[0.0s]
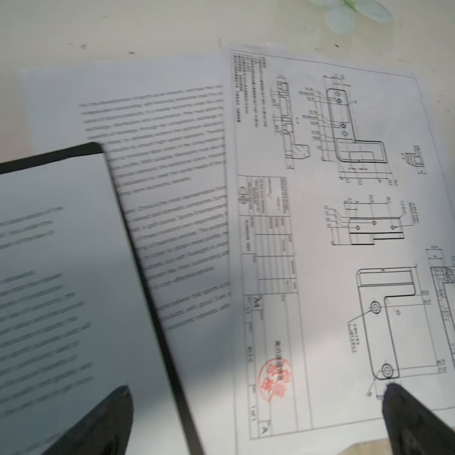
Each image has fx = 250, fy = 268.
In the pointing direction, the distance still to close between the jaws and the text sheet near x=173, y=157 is 130 mm.
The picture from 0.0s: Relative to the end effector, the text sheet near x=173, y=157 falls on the left.
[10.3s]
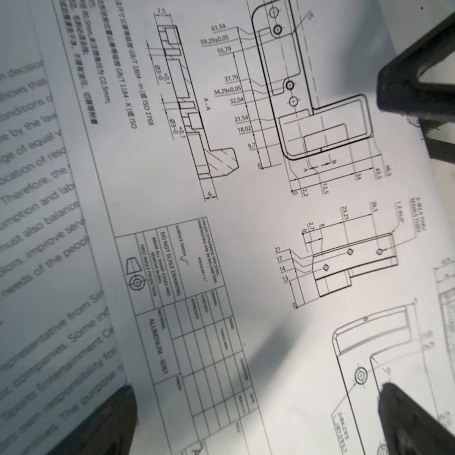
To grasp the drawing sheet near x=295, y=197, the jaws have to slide right.
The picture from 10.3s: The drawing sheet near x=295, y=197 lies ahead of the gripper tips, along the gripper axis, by 65 mm.
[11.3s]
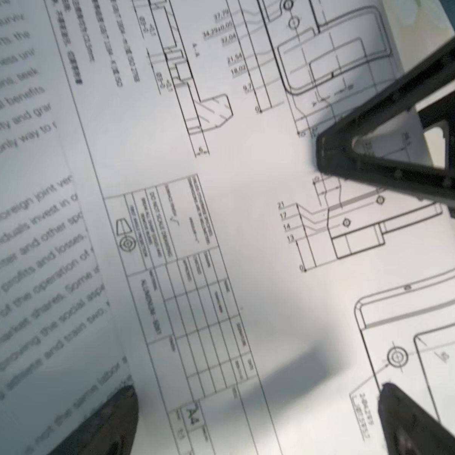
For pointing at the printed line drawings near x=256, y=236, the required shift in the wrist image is up.
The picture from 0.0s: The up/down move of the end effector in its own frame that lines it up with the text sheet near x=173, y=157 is 59 mm up.
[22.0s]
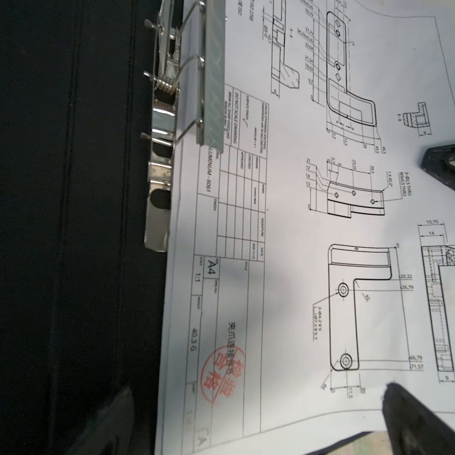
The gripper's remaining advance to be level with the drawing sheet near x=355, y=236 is 91 mm.
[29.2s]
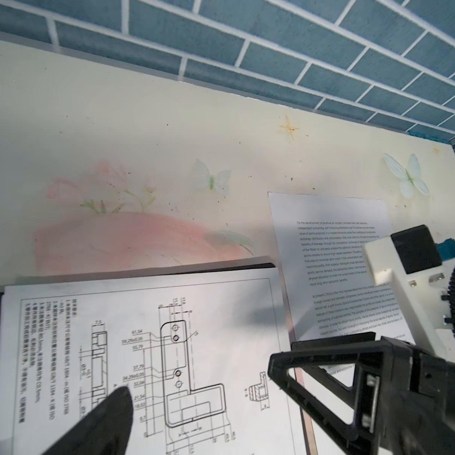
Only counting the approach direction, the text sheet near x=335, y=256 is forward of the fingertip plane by 219 mm.
